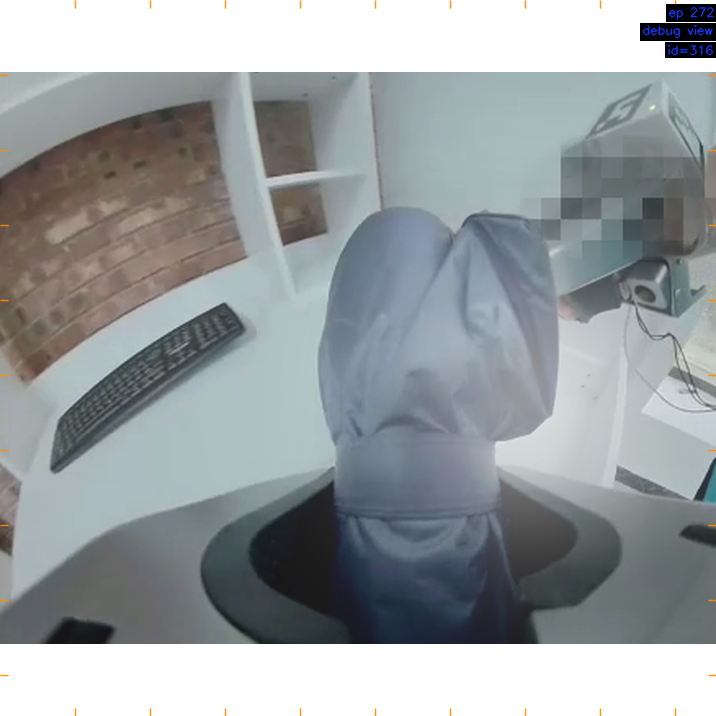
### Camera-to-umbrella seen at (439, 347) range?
As far as I can tell, the umbrella seen at (439, 347) is 9.0 cm from the camera.

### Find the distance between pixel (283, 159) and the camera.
The distance between the lens and pixel (283, 159) is 62.5 cm.

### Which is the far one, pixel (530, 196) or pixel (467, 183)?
As for pixel (530, 196) and pixel (467, 183), the farther away is pixel (467, 183).

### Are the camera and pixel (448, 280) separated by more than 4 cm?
yes

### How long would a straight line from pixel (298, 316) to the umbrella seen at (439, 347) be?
The distance of pixel (298, 316) from the umbrella seen at (439, 347) is about 42.6 cm.

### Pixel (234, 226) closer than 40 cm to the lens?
no

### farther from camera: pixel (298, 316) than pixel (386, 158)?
no

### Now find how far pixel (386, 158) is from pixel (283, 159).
The distance of pixel (283, 159) from pixel (386, 158) is about 39.6 cm.

